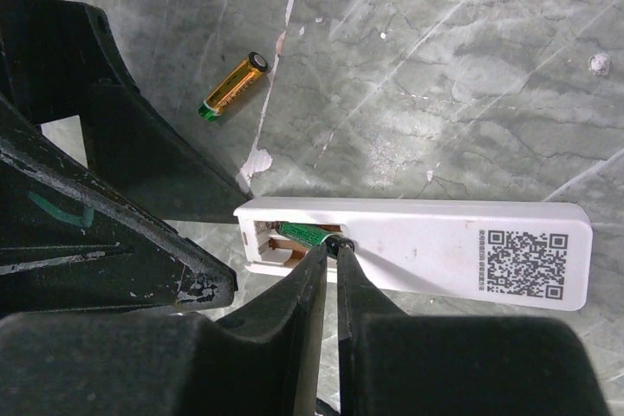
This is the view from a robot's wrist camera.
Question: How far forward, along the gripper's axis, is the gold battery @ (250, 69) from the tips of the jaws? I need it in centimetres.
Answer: It's 7.1 cm.

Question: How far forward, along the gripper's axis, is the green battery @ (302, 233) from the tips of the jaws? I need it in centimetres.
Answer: It's 1.7 cm.

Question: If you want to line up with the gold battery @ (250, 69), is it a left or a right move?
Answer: From what I can see, left.

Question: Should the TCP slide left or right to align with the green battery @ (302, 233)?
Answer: From what I can see, left.

